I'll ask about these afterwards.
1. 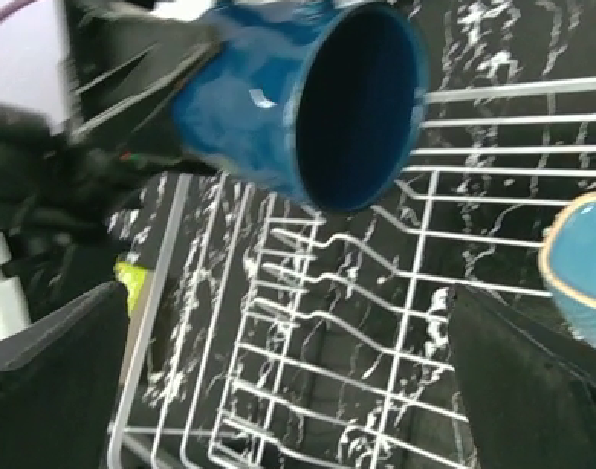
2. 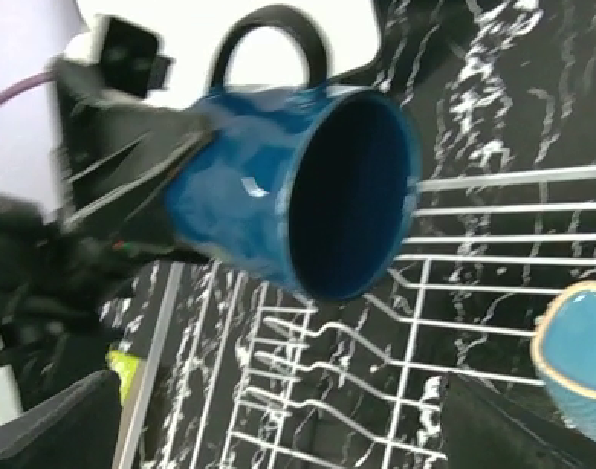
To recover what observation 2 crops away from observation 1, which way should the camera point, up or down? Down
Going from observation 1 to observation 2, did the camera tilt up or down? Up
